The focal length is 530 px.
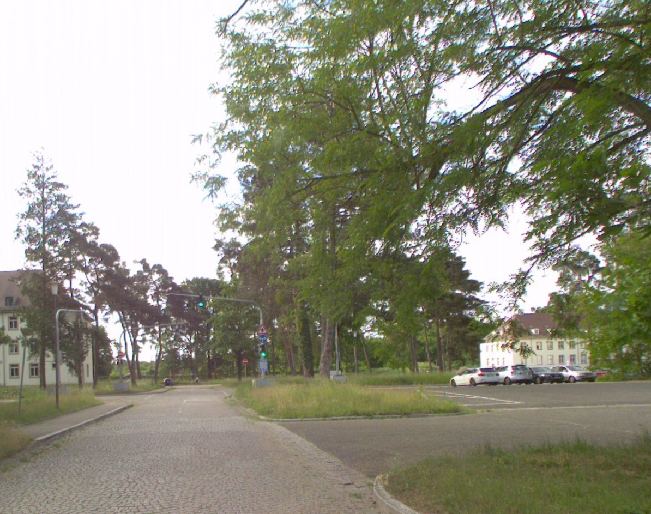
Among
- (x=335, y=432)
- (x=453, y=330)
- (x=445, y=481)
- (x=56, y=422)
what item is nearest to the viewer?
(x=445, y=481)

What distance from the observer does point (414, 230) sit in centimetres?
710

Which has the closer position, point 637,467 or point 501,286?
point 637,467

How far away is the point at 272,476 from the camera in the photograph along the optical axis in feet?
24.4

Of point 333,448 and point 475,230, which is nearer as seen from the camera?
point 475,230

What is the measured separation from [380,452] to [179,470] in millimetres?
3912

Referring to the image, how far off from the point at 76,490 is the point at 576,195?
6238mm

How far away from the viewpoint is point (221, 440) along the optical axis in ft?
37.1

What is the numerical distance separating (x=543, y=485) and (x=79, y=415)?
58.0 ft

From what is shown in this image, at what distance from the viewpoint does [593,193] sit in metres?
4.56

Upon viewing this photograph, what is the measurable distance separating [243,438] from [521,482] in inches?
287

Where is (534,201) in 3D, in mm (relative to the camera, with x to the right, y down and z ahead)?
(1437, -345, 4585)

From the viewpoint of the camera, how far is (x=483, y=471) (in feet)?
22.4

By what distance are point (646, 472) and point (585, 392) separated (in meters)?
21.8

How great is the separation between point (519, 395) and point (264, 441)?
16920 mm

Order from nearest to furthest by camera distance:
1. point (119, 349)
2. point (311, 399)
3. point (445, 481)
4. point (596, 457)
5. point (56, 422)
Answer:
point (445, 481), point (596, 457), point (56, 422), point (311, 399), point (119, 349)

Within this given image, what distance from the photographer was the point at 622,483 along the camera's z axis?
6140mm

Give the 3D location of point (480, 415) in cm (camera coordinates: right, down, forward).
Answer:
(459, 491, 1745)

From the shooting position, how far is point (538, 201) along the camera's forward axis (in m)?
4.45

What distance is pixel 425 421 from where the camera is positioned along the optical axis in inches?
604

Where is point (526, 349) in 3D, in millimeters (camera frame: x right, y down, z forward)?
(2831, 1413, 8714)

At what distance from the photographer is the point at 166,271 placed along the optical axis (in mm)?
77652
